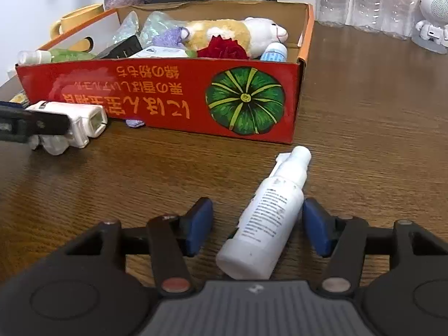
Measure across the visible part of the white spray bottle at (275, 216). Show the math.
Physical size ≈ 2.5 cm
Edges: (250, 201), (292, 227)
Apparent size = √((292 − 250)² + (227 − 201)²) = 49 px
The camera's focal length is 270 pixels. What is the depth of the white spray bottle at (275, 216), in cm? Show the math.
Depth = focal length × physical size ÷ apparent size = 270 × 2.5 ÷ 49 = 13.8 cm
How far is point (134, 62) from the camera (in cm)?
18.8
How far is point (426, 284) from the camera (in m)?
0.05
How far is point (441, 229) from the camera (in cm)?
15.2
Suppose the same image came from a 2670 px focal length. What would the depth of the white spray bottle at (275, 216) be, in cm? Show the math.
Depth = focal length × physical size ÷ apparent size = 2670 × 2.5 ÷ 49 = 136.2 cm
